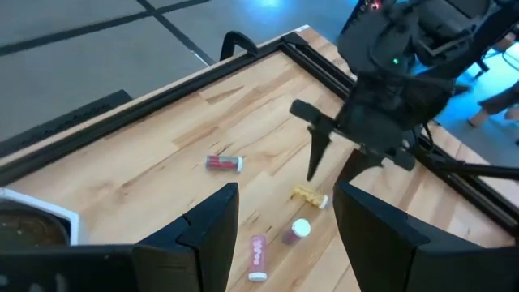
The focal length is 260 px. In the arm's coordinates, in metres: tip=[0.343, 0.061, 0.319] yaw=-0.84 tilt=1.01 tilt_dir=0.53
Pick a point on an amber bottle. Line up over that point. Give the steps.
Amber bottle: pixel (309, 195)
Going straight down, the gripper lands: below the image
Error right in the image ≈ 0.180 m
Error up in the image ≈ 0.173 m
Image right, in the arm's axes = (cos(yaw), sin(yaw)) = (cos(-0.84), sin(-0.84)) = (0.667, -0.745)
Image up, in the arm's axes = (-sin(yaw), cos(yaw)) = (0.745, 0.667)
Move = error right · image right + error up · image up = 0.180 · (0.667, -0.745) + 0.173 · (0.745, 0.667) = (0.249, -0.019) m
Target = tip + move = (0.343, 0.061) + (0.249, -0.019) = (0.592, 0.042) m
Distance to move = √(0.249² + (-0.019)²) = 0.250 m
Lined up already (within 0.02 m)? 0.250 ≥ 0.02, so no
